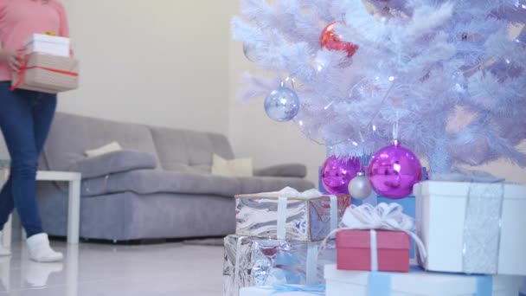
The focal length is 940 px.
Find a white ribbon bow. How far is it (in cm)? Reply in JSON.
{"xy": [379, 222], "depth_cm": 133.6}
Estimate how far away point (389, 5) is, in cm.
167.2
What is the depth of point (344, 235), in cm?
132.6
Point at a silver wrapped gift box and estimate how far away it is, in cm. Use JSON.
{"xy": [289, 215], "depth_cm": 155.1}
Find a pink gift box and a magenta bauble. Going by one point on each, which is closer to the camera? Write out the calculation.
Pink gift box: at (363, 254), depth ≈ 131.9 cm
Magenta bauble: at (394, 171), depth ≈ 146.2 cm
Comparison: 131.9 < 146.2
Answer: pink gift box
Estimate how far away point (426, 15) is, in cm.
140.5
